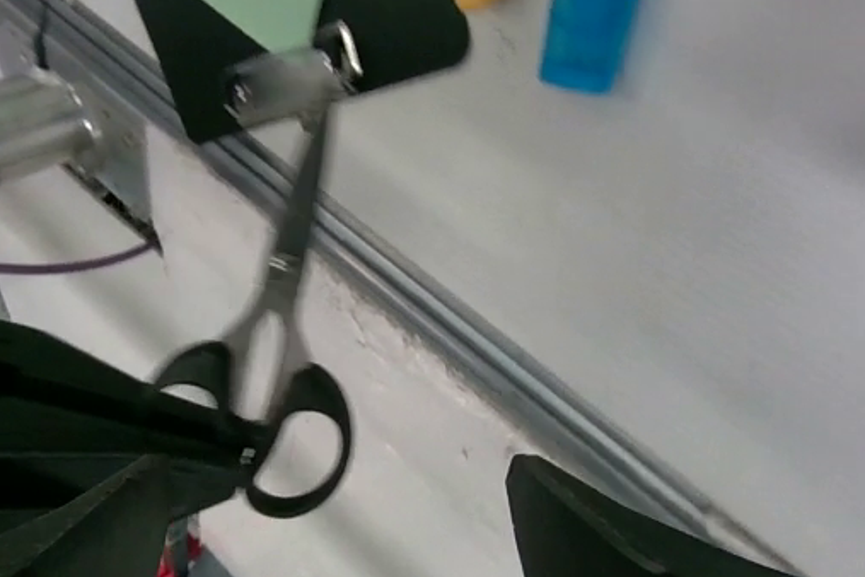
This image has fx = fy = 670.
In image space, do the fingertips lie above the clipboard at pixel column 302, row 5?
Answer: No.
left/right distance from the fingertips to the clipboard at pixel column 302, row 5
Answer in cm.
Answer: For the clipboard at pixel column 302, row 5: 1.5 centimeters to the left.
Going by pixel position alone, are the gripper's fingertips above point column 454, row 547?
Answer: Yes.
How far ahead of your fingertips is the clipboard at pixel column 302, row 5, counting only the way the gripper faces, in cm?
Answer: 22.6 centimeters along the approach axis.
